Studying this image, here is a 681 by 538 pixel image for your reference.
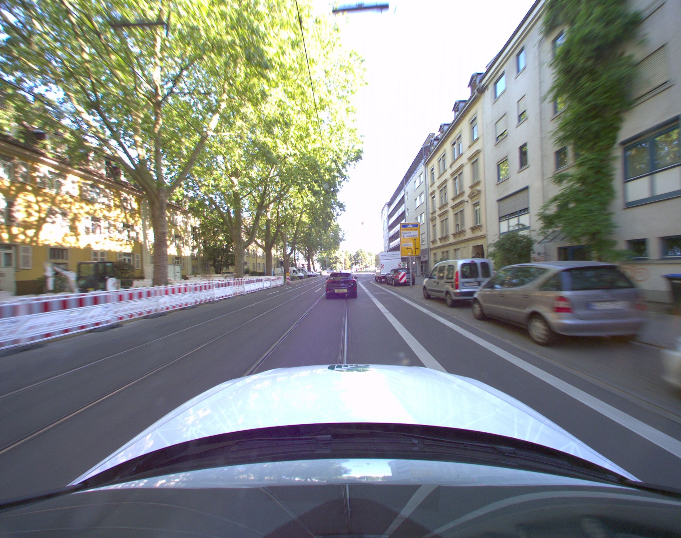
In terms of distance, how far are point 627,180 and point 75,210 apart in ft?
113

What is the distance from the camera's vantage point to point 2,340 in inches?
253

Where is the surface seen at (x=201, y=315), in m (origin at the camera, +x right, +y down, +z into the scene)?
(-5.45, 1.79, 9.68)

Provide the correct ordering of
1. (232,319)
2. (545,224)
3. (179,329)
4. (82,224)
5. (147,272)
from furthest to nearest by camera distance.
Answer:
(147,272)
(82,224)
(545,224)
(232,319)
(179,329)

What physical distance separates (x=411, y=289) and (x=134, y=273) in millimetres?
28005

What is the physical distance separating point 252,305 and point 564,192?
1431cm

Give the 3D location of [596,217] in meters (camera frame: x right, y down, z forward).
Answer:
(9.31, -1.83, 9.43)

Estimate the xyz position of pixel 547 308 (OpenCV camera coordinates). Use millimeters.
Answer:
(3771, 755, 4755)

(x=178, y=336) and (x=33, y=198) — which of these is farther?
(x=33, y=198)

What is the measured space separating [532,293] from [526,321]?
0.65m

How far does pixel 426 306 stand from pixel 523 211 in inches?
542

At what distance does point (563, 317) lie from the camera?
4.54m

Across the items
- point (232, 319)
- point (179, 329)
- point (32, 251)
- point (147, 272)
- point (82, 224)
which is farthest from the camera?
point (147, 272)

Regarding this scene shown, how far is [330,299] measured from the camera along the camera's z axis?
519 inches

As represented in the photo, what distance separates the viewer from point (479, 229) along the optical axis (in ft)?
66.0

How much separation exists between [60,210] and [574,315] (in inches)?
1211

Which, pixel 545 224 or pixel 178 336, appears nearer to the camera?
pixel 178 336

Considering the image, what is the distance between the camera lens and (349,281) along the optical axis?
1288 cm

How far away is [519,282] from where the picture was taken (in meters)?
5.75

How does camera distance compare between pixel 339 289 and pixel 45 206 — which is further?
pixel 45 206

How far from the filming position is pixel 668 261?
822 cm

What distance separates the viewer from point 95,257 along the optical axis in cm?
2238

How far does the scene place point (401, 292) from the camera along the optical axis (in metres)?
15.8
